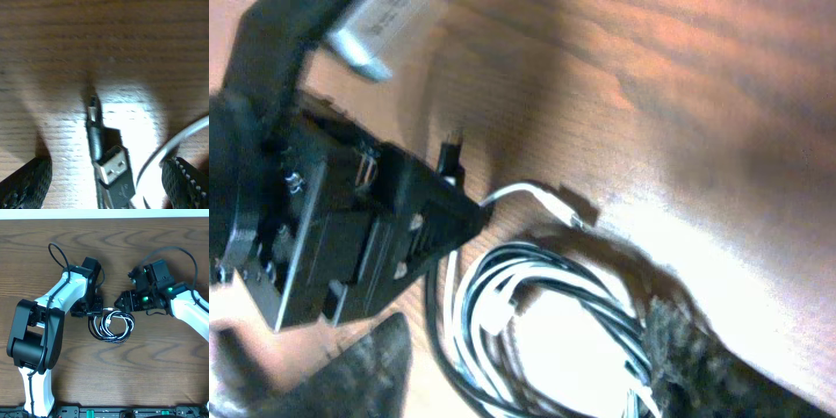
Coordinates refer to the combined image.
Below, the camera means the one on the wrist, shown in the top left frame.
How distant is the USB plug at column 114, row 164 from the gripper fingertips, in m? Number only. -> 0.009
